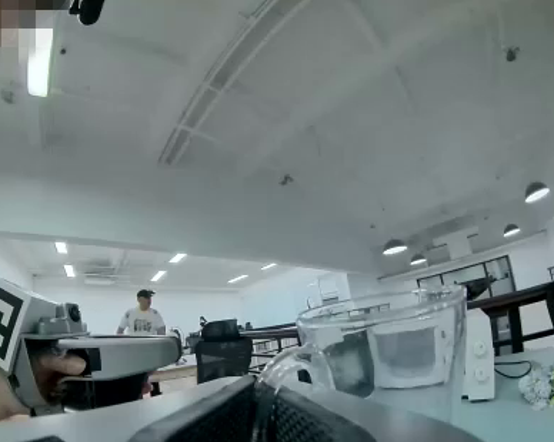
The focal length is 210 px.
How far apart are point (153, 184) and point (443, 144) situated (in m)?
4.797

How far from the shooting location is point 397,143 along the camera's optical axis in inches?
137.53

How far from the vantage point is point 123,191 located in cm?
240.0

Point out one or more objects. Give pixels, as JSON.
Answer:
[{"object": "cup", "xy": [389, 347]}]

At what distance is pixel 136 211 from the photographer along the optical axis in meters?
2.444

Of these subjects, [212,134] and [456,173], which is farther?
[456,173]

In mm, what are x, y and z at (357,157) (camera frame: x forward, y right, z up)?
(3759, 1410, 1149)

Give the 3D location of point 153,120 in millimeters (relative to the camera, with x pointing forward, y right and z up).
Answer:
(2298, -1410, 1236)

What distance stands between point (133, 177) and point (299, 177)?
270.3 centimetres

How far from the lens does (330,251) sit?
4945mm

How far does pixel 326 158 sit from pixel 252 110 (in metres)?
1.578

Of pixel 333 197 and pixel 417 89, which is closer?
pixel 417 89

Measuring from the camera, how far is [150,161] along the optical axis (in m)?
2.731

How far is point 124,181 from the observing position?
8.024ft

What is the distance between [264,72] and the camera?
2.306 m

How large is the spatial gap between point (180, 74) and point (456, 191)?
600.1 centimetres

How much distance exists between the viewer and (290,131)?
3.074 metres

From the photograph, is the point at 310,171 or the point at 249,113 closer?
the point at 249,113
